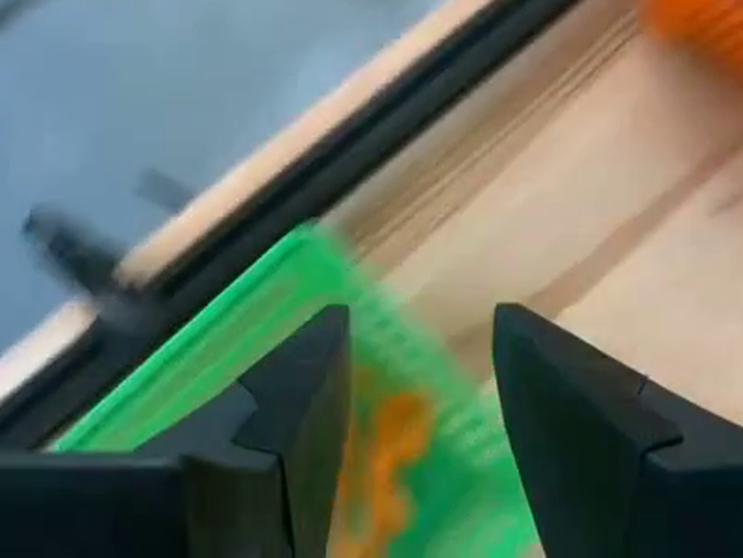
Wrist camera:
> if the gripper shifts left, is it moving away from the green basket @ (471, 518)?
yes
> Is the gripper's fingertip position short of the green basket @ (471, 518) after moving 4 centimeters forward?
yes
